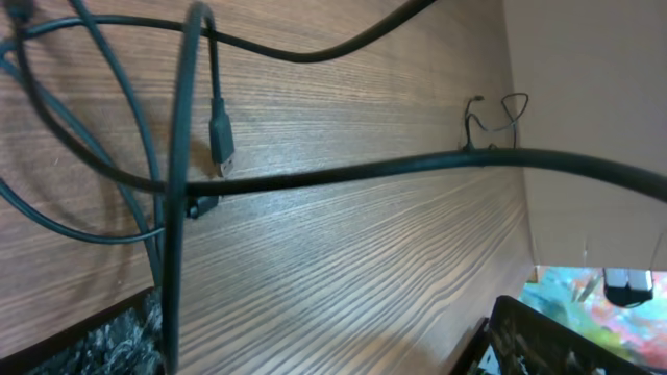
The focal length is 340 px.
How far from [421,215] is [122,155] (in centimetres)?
31.8

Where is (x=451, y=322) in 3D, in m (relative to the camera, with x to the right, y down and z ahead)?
(0.155, 0.177, 0.445)

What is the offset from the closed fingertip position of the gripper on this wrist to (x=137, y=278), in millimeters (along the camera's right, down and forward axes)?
(-98, 12, 74)

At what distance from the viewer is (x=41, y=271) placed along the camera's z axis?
14.2 centimetres

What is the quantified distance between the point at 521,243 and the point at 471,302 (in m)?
0.335

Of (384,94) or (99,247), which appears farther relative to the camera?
(384,94)

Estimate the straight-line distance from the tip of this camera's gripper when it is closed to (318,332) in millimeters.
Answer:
183

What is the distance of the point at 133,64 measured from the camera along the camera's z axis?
0.574ft

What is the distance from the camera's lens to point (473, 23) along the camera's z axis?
60.8 centimetres

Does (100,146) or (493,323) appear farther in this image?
(100,146)

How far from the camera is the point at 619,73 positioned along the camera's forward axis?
685 mm

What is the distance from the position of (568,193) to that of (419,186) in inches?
22.97

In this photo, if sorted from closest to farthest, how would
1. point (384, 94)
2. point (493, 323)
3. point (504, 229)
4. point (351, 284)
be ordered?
point (493, 323) → point (351, 284) → point (384, 94) → point (504, 229)

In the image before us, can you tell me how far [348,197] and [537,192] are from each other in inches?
27.80

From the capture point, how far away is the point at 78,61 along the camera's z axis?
15.7cm

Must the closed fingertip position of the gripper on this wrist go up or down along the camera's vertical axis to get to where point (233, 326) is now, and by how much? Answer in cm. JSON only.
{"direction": "down", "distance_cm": 5.1}

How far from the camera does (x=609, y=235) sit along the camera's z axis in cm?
75.3

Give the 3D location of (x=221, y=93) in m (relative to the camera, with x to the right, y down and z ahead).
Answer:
(-0.071, -0.060, 0.213)

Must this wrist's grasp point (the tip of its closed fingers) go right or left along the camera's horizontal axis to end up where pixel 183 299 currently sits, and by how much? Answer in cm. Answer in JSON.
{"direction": "left", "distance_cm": 8.2}

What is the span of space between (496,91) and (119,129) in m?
0.701

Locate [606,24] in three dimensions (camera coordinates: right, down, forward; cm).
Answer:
(55.5, -33.6, 68.4)

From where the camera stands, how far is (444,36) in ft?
1.631

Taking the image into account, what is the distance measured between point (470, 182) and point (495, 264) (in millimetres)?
175

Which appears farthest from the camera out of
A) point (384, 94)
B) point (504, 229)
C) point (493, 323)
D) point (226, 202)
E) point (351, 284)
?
point (504, 229)

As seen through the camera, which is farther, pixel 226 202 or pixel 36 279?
pixel 226 202

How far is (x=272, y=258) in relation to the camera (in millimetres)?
233

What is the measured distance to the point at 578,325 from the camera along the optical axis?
1.992 metres
